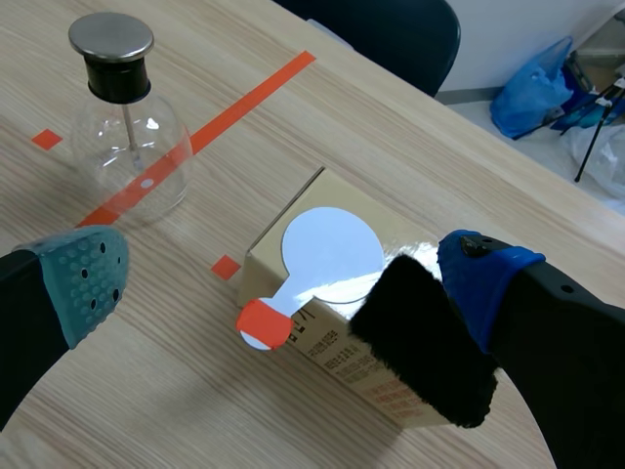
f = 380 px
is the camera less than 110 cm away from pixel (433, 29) yes
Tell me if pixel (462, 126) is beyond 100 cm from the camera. no
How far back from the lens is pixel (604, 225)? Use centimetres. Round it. 49
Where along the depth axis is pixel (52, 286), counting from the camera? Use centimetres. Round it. 8
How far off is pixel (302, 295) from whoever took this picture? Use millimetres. 237
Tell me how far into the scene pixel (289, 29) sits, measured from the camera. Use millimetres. 547
